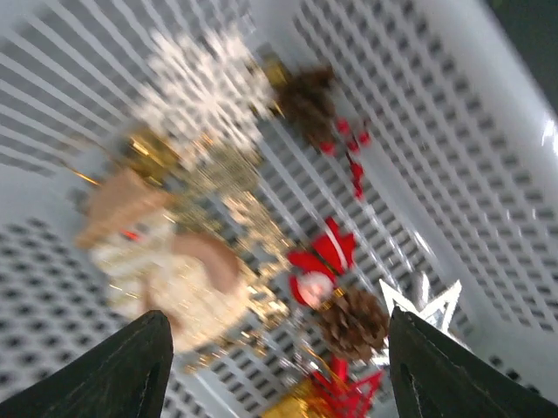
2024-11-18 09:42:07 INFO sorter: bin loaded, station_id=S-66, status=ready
Question: Where along the depth axis is the silver star located at <427, 305>, counting from the camera in centimeters? No need to be exact.
Answer: 23 centimetres

Question: Depth reading at the white snowflake located at <202, 84> in centimeters? No need to be exact.
Answer: 20 centimetres

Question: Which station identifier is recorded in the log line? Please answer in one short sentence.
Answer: The recorded station identifier is S-66.

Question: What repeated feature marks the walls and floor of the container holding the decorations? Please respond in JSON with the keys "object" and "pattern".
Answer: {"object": "container", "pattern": "rows of slotted openings"}

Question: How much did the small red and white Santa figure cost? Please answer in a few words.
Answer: The price cannot be determined.

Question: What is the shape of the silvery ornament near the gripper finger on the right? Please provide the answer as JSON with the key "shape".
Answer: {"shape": "star"}

